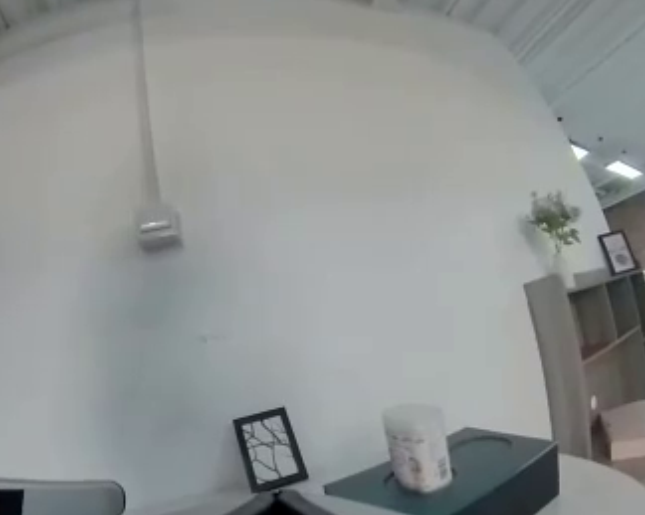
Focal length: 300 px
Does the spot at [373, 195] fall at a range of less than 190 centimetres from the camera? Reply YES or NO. YES
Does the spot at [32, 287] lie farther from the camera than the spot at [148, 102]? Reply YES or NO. NO
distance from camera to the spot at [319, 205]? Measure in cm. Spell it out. seventy-five centimetres
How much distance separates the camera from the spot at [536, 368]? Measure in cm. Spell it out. eighty-one centimetres
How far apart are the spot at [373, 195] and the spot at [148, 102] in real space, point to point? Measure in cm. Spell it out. sixty-six centimetres
